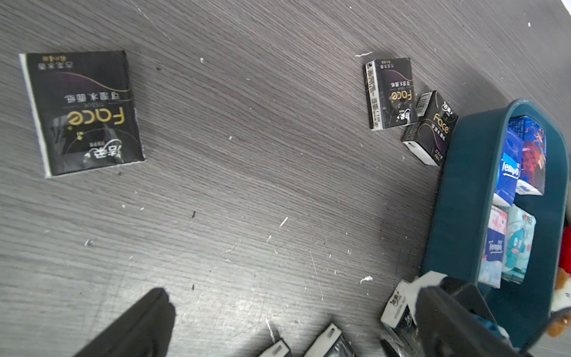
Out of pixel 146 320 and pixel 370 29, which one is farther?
pixel 370 29

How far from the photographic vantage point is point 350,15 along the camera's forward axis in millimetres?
247

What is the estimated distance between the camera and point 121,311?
183 mm

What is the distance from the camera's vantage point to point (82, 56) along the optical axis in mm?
144

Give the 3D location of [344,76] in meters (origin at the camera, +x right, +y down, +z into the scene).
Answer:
(0.058, -0.094, 0.249)

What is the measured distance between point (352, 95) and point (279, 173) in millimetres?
105

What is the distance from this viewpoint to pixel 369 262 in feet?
0.905

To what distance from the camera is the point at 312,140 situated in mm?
237

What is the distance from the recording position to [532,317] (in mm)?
317

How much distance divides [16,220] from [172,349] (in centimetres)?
12.5

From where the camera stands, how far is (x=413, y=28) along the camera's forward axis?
0.941ft

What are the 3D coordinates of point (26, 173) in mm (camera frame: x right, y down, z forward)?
(-150, -4, 155)

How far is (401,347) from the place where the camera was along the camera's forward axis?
28.7 cm

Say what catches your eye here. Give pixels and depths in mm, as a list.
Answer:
- box wall (464, 192): 277 mm

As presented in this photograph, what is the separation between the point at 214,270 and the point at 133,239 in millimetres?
61

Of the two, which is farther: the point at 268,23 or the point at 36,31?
the point at 268,23

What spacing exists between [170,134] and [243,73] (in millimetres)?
72

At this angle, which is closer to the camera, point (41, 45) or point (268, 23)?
point (41, 45)
